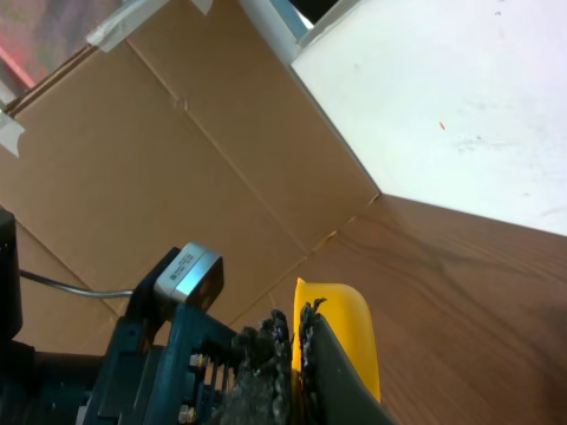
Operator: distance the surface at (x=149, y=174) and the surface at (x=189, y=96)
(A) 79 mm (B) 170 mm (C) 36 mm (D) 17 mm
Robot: B
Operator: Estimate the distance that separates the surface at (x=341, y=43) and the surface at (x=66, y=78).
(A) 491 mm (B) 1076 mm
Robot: A
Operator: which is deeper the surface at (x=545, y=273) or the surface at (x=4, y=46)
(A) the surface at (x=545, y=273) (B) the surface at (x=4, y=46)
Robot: B
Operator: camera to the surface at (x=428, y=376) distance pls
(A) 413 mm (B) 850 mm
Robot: A
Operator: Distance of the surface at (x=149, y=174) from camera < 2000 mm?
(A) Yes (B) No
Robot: A
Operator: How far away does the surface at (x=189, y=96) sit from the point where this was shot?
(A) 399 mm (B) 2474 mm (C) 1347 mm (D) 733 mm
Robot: D
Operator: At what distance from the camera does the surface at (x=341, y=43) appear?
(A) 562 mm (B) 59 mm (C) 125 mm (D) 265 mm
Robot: A
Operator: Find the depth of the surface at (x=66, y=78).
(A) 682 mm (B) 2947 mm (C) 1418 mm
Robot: A
